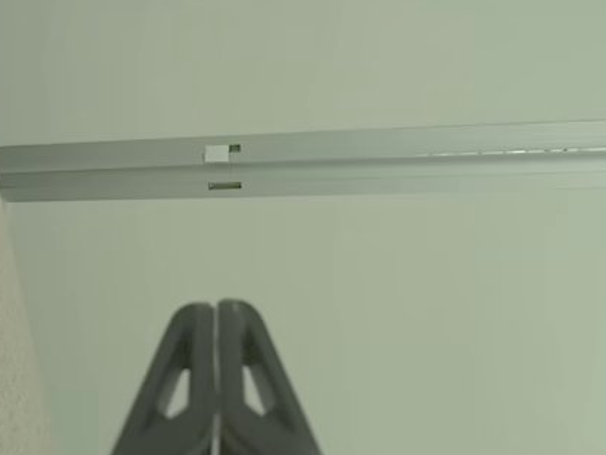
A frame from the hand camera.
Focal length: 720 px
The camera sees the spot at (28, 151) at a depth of 73.0 cm.
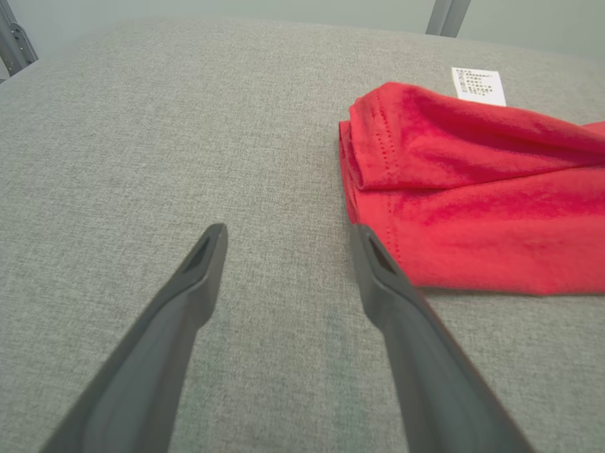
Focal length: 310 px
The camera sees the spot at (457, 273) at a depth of 13.8 cm.
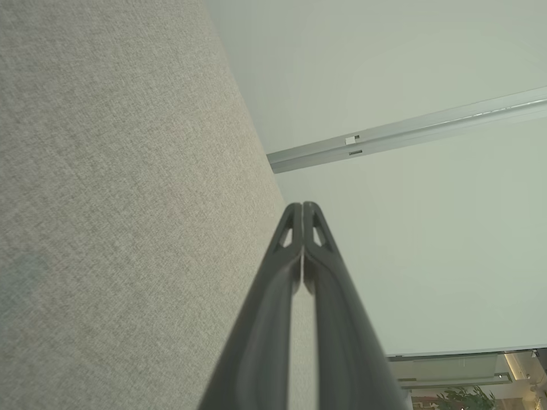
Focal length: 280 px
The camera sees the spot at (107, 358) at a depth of 15.4 cm.
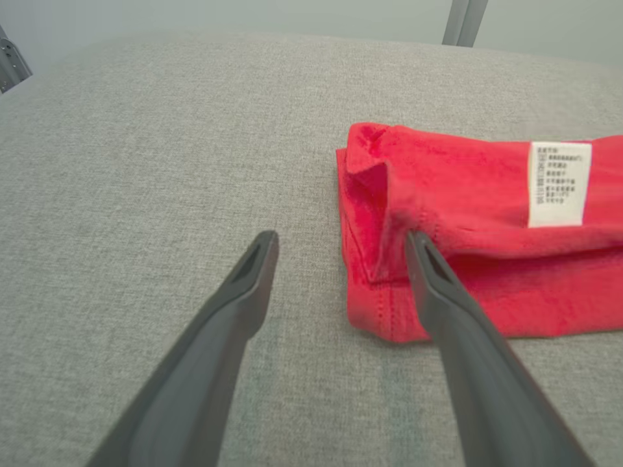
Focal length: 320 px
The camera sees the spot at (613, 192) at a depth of 15.0 cm.
